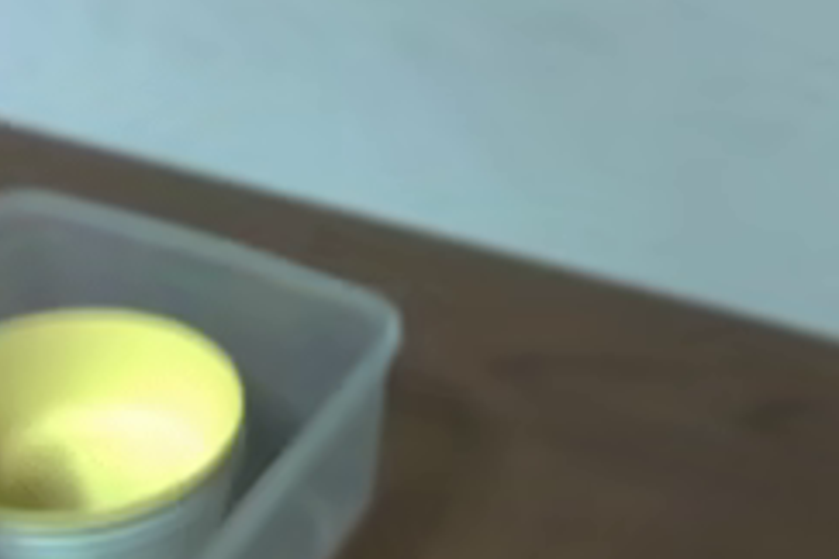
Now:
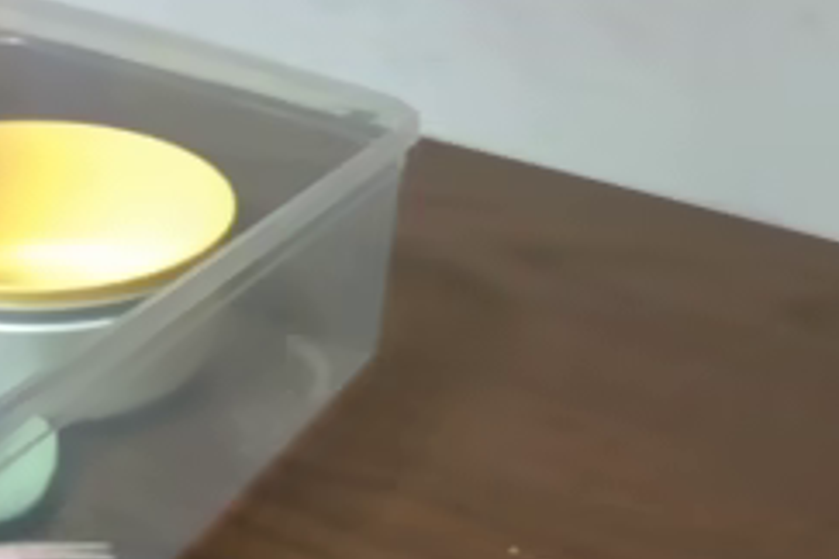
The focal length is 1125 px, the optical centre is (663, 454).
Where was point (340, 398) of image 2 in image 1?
[341, 541]
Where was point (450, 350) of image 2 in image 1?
[438, 481]
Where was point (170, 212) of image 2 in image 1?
[187, 402]
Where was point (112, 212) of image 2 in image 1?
[136, 389]
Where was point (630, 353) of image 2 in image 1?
[599, 474]
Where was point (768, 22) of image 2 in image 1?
[730, 144]
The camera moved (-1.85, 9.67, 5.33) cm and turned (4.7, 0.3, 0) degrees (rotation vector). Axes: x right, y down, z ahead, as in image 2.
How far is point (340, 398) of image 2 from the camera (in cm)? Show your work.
Match in image 1: (341, 541)
Lens distortion: small
Corrected for the turn = (341, 541) rotated by (-4.7, -0.3, 0) degrees = (331, 635)
Shift in y = 635 - 398 = 237 px
Pixels from centre = 635 - 454 = 181 px
Depth = (focal length × move down - pixels from centre × move ahead) / shift = (1125 × 9.67 - 181 × 5.33) / 237 = (10878.75 - 964.73) / 237 = 9914.02 / 237 = 41.8 cm
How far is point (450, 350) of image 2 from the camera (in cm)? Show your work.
Match in image 1: (438, 481)
Lens distortion: small
Corrected for the turn = (438, 481) rotated by (-4.7, -0.3, 0) degrees = (431, 574)
Shift in y = 574 - 350 = 224 px
Pixels from centre = 574 - 454 = 120 px
Depth = (focal length × move down - pixels from centre × move ahead) / shift = (1125 × 9.67 - 120 × 5.33) / 224 = (10878.75 - 639.6) / 224 = 10239.15 / 224 = 45.7 cm
